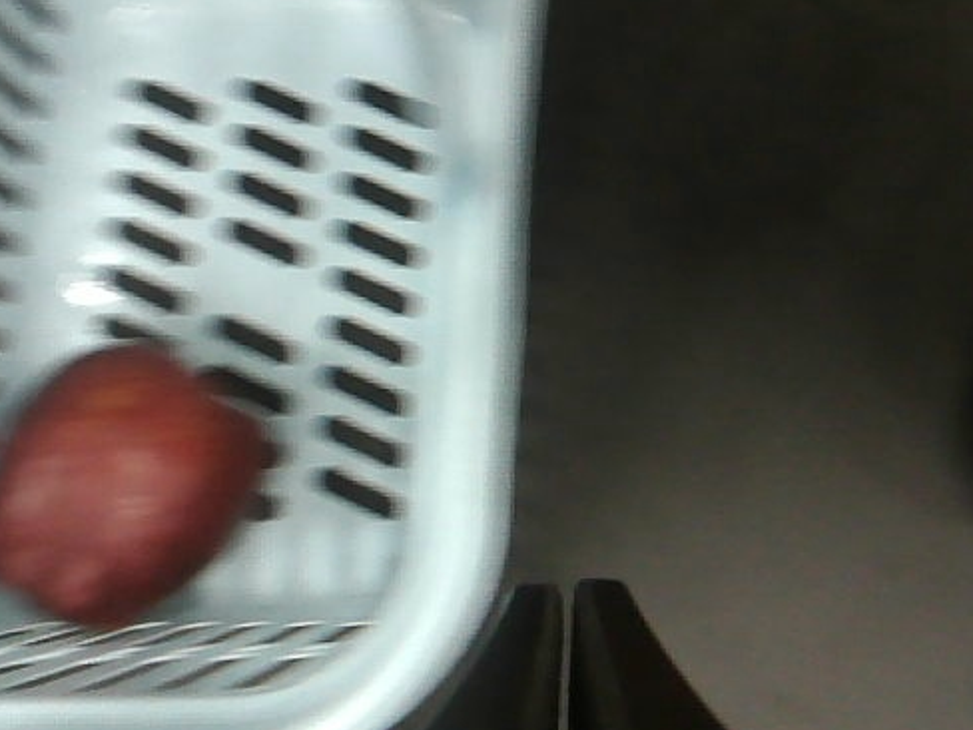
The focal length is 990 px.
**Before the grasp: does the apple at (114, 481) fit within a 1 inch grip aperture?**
no

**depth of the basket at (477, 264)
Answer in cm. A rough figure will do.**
22 centimetres.

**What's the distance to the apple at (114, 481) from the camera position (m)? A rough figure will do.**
0.28 metres, roughly.

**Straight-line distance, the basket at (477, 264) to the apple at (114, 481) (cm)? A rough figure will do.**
Straight line: 14 centimetres.

